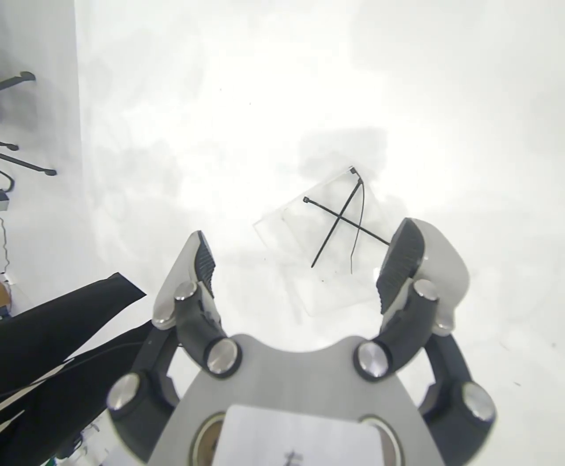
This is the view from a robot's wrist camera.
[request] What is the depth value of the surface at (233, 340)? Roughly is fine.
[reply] Estimated at 6 cm.
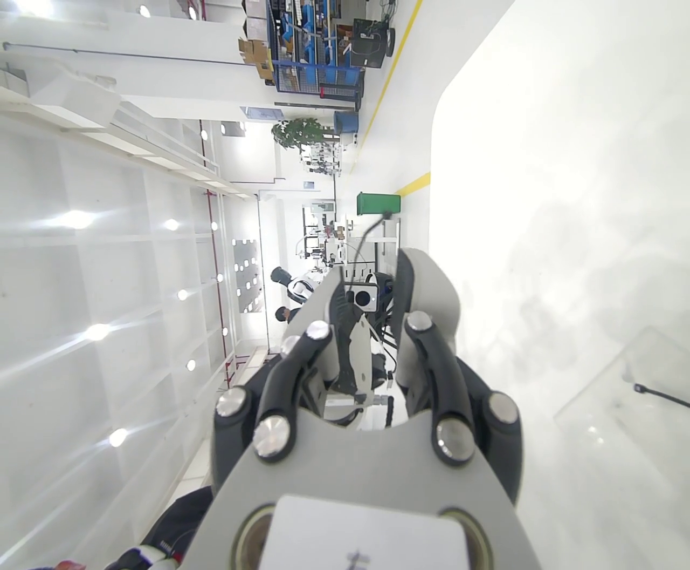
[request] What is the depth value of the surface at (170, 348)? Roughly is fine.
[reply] Estimated at 446 cm.
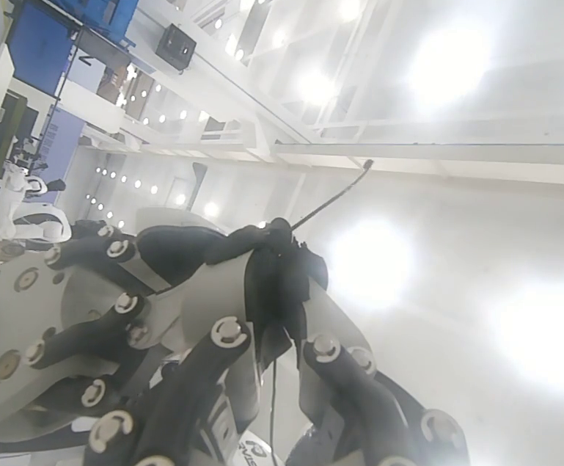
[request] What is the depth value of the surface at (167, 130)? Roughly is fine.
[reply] Estimated at 622 cm.
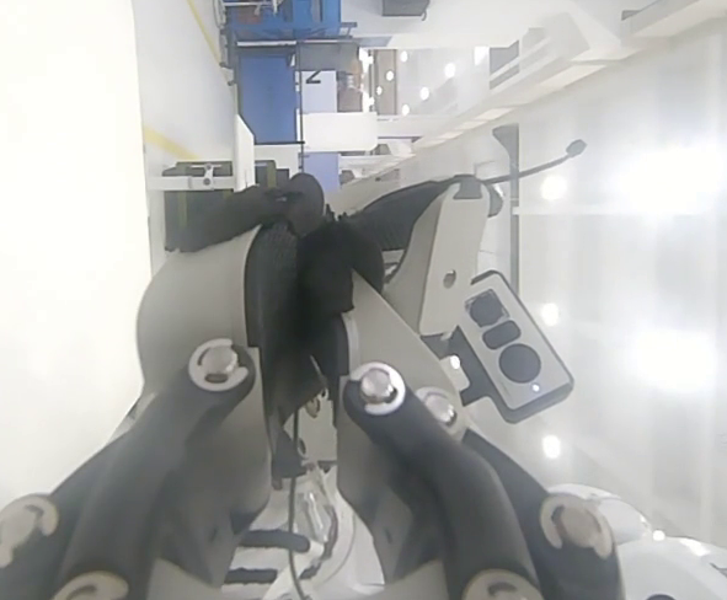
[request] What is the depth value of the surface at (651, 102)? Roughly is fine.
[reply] Estimated at 455 cm.
